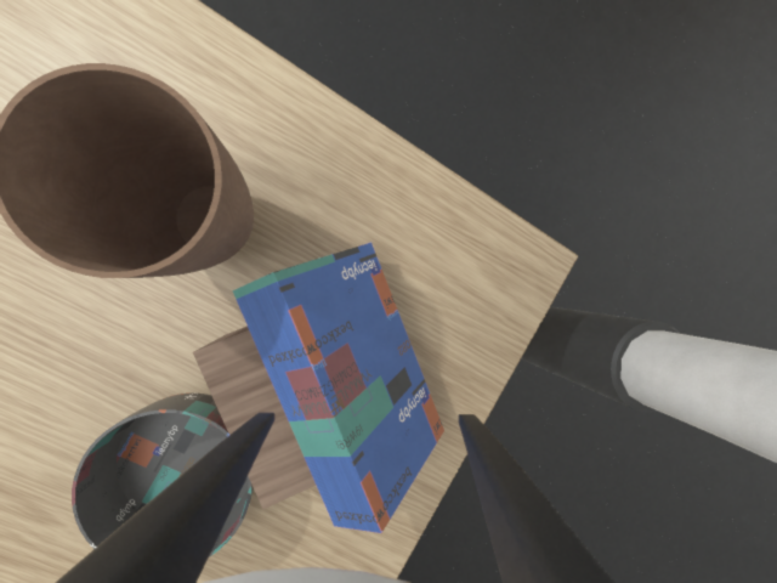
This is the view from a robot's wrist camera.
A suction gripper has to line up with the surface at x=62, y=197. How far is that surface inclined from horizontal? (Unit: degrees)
88
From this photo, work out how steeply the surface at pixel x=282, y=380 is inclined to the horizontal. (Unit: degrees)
41
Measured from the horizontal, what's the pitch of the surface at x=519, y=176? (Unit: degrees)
0
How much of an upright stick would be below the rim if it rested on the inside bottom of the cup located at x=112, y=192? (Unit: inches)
5.5
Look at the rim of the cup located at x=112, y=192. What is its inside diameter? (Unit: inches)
3.5
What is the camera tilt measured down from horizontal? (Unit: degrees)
81
